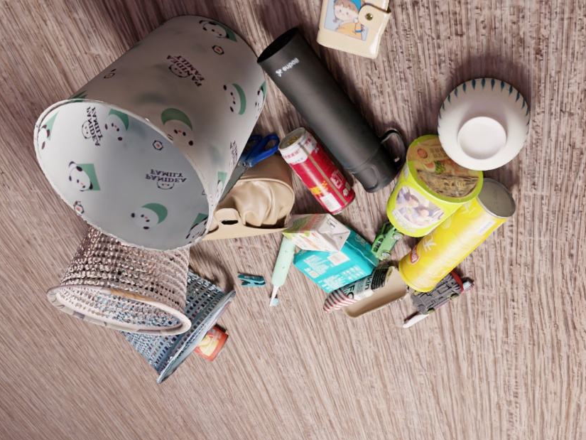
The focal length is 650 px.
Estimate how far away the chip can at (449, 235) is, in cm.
98.3
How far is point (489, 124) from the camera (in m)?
0.789
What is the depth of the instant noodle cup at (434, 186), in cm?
91.8
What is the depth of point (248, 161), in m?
0.924
